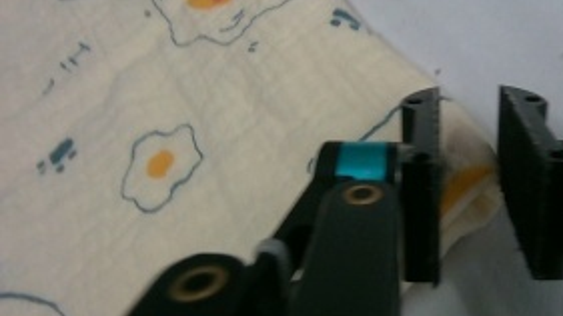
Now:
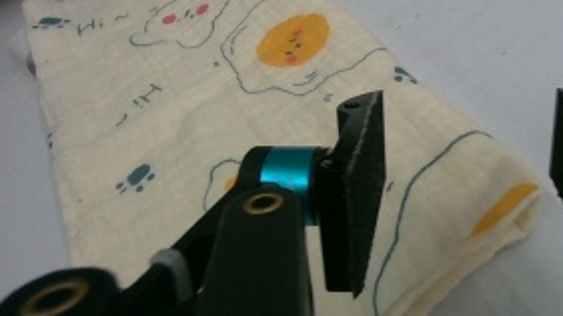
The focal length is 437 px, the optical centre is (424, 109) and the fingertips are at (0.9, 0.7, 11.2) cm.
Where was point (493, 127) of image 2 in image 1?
[455, 84]
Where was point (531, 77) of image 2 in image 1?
[529, 19]
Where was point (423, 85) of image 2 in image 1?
[376, 33]
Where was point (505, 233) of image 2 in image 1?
[461, 221]
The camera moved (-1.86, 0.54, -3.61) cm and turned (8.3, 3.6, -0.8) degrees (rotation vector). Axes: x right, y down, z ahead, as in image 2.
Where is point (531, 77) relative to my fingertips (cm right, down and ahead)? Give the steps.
Match in image 1: (529, 19)
Lens distortion: small
With the camera's turn undone = (529, 19) rotated by (-8.3, -3.6, 0.8) degrees = (499, 85)
Parallax in x = 499 − 531 = -32 px
Pixels from centre = 499 − 424 = 75 px
Depth = (focal length × move right − pixels from centre × move ahead) ÷ parallax = (437 × (-1.86) − 75 × (-3.61)) ÷ (-32) = (-812.82 − (-270.75)) ÷ (-32) = -542.07 ÷ (-32) = 16.9 cm
Right of the camera = (x − centre x) × depth ÷ focal length = (531 − 424) × 16.9 ÷ 437 = 4.1 cm
Down from the camera = (y − centre y) × depth ÷ focal length = (77 − 109) × 16.9 ÷ 437 = -1.2 cm
From the fingertips = (right, down, depth) − fingertips = (4.1, -1.2, 16.9) − (0.9, 0.7, 11.2) = (3.2, -1.9, 5.7) cm
Is that point where the fingertips would close? no
